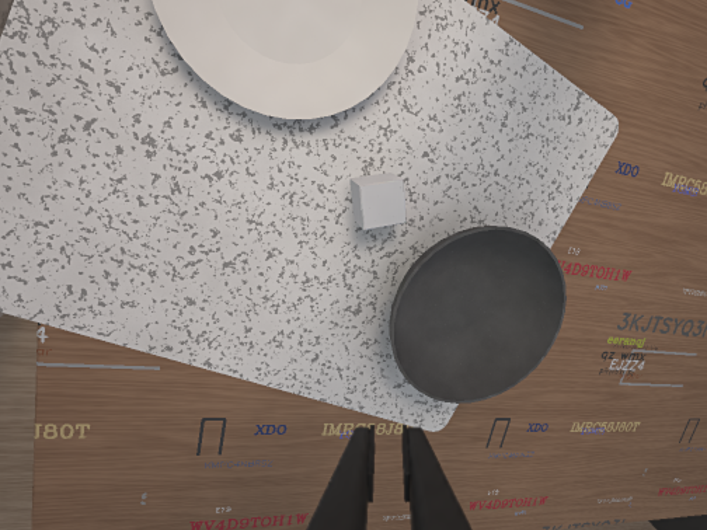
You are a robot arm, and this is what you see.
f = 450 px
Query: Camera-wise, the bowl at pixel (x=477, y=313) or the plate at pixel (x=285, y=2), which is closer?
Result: the plate
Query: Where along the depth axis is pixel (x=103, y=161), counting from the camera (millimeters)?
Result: ~360 millimeters
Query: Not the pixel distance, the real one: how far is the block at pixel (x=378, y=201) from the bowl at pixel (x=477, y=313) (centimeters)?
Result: ~18.6 centimeters
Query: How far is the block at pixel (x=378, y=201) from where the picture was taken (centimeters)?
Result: ~37.7 centimeters
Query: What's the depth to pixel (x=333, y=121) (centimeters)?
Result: ~38.5 centimeters
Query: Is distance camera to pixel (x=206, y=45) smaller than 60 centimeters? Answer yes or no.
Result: yes
